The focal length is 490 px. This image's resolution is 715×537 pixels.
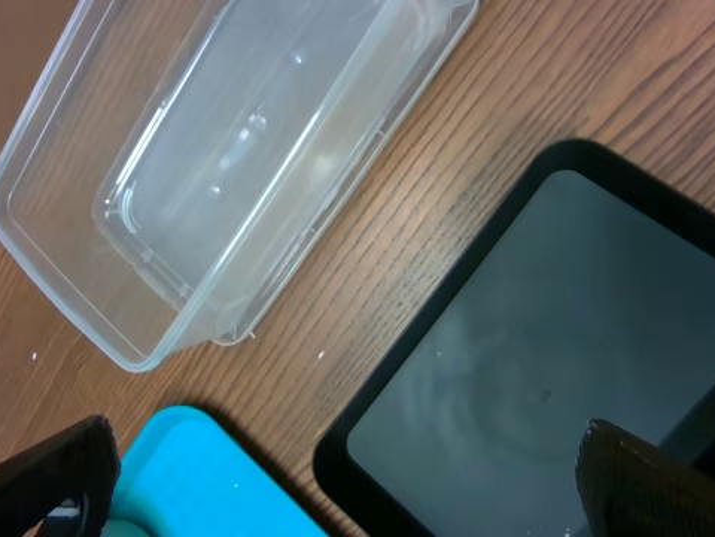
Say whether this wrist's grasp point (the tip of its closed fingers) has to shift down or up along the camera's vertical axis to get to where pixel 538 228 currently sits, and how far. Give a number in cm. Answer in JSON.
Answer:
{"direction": "up", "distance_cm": 5.9}

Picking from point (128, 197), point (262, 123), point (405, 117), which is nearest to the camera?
point (405, 117)

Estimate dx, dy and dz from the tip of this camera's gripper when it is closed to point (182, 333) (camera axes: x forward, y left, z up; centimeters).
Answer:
(18.3, 9.9, -0.3)

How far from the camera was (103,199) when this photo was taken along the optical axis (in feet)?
1.369

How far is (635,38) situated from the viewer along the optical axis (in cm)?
29.4

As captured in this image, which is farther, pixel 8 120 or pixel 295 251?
pixel 8 120

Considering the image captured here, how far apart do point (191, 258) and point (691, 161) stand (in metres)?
0.351

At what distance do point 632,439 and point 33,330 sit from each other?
512 millimetres

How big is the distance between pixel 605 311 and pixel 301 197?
20.3cm

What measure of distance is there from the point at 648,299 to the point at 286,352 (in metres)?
0.243

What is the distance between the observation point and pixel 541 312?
1.006 ft

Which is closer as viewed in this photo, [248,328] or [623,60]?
[623,60]

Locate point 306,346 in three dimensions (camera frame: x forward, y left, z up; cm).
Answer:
(36.2, 3.9, -5.9)

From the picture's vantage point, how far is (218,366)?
1.263 ft

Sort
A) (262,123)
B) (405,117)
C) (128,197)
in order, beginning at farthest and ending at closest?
(128,197), (262,123), (405,117)

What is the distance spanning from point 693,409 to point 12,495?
328mm

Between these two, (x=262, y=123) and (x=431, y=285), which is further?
(x=262, y=123)

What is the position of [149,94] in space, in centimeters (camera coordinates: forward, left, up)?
(40.7, 17.8, 14.9)

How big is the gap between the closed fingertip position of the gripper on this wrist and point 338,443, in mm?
270

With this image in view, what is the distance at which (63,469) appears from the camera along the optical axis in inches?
3.04

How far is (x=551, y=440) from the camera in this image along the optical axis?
30.5 centimetres

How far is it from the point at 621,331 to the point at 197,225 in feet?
1.024

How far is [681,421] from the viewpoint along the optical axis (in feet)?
0.930

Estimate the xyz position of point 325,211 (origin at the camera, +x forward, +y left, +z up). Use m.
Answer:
(0.353, 0.024, 0.042)

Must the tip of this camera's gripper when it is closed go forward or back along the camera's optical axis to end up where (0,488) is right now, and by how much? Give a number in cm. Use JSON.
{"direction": "back", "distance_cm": 3.1}

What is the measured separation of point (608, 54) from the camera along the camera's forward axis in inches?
11.74

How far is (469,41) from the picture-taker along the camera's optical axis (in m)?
0.324
